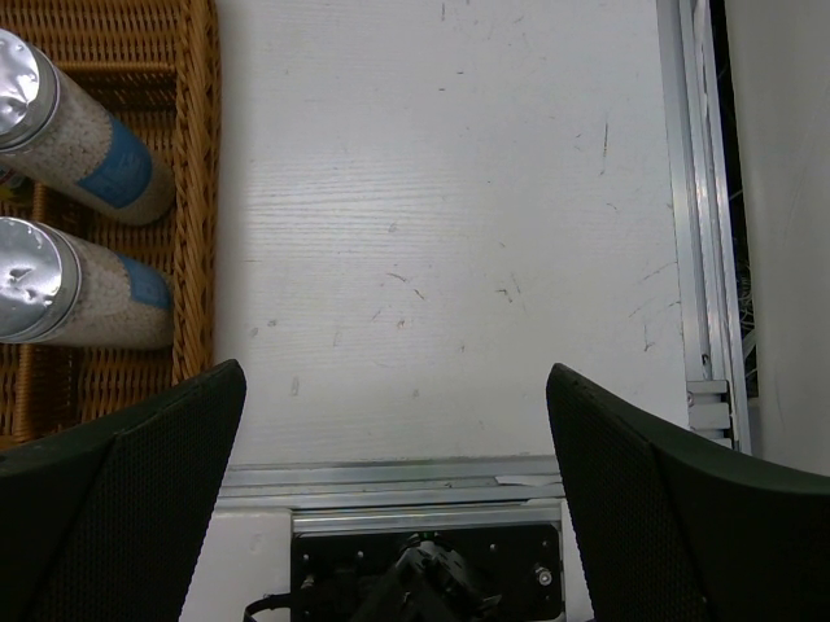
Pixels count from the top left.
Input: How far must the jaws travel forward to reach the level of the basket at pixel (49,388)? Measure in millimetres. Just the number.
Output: 94
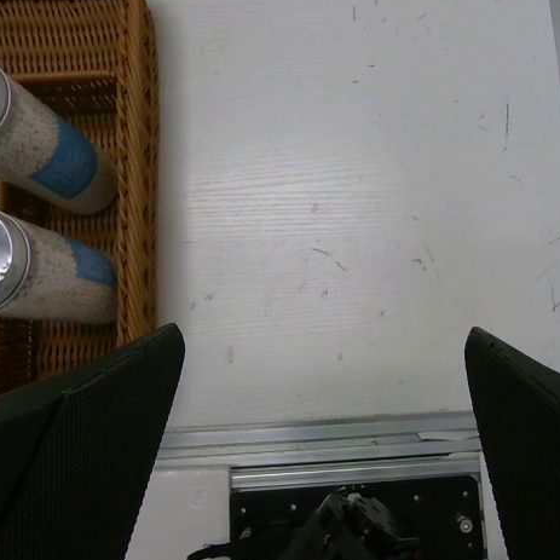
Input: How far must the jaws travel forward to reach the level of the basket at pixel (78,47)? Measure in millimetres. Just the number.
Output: 349
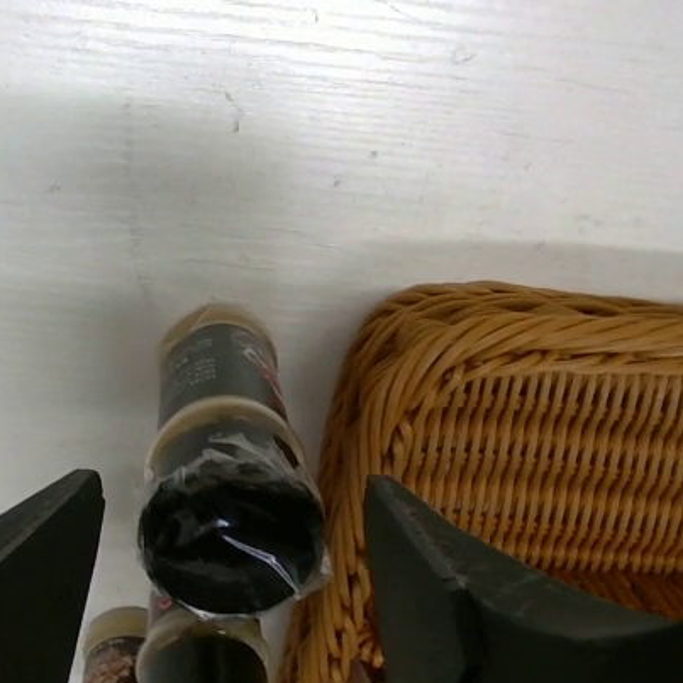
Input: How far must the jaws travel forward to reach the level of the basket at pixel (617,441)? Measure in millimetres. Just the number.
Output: 73
